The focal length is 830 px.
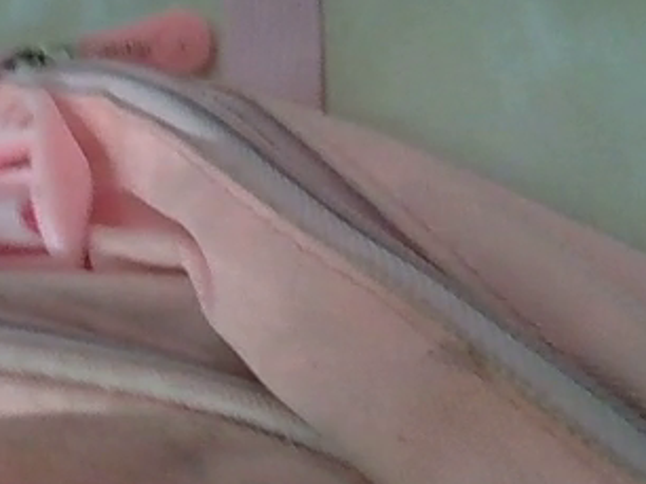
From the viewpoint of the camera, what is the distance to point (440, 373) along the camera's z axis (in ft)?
0.29

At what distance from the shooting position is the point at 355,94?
15.3 centimetres

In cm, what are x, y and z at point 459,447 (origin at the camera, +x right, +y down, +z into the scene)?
(1.4, 2.1, 8.8)

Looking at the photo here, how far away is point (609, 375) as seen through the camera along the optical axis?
0.303 ft

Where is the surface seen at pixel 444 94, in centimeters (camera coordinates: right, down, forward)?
(2.0, -2.5, 14.1)

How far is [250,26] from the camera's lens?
0.553 ft

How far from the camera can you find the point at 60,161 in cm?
12.9

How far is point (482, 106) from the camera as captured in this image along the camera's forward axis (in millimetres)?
136

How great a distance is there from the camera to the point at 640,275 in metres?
0.11

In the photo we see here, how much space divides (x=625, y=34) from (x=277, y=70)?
0.07 metres

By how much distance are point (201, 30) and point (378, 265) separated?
0.317ft

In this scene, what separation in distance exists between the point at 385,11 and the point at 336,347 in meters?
0.07

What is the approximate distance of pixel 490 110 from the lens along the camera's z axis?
136mm

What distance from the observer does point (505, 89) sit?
0.13 metres

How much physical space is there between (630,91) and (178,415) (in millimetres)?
78

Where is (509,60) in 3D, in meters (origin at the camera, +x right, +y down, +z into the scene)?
(0.029, -0.028, 0.133)
